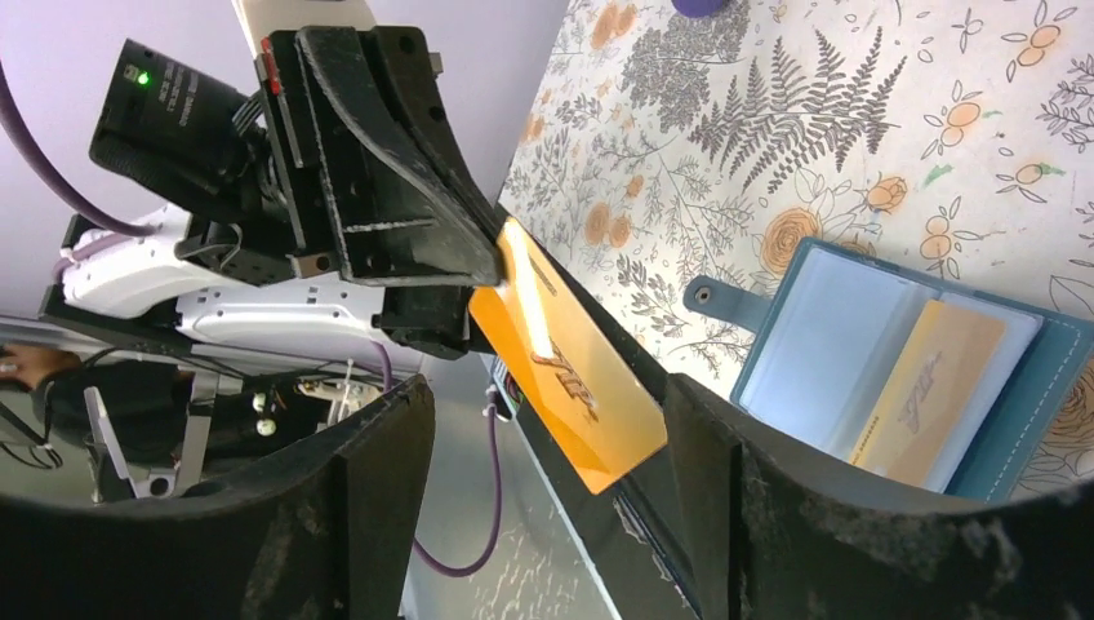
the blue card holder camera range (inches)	7
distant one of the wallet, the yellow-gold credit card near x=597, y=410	wallet
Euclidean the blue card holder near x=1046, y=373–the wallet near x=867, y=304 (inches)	4
